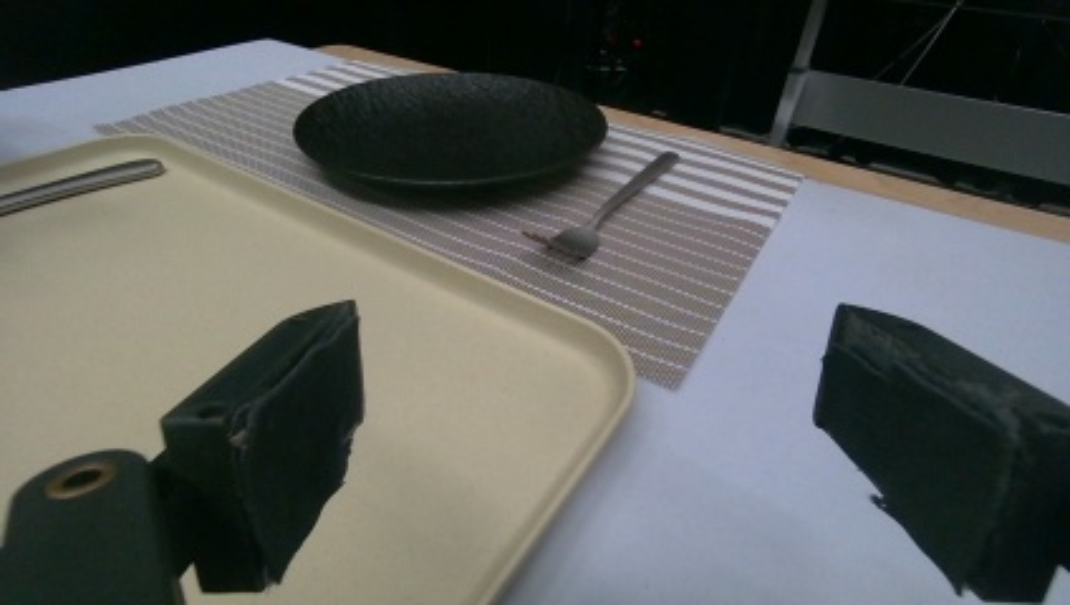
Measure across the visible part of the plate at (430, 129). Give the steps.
Actual size ≈ 20.1 cm
Edge pixels: (293, 129), (604, 129)
Size in pixels = 604 − 293 = 311 px
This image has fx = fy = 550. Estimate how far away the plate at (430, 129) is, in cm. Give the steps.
Distance = focal length × actual size ÷ size in pixels = 550 × 20.1 ÷ 311 = 35.5 cm
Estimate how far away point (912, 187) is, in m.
0.416
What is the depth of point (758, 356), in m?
0.230
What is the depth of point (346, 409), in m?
0.084
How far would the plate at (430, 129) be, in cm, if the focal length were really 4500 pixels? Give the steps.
Distance = focal length × actual size ÷ size in pixels = 4500 × 20.1 ÷ 311 = 290.8 cm
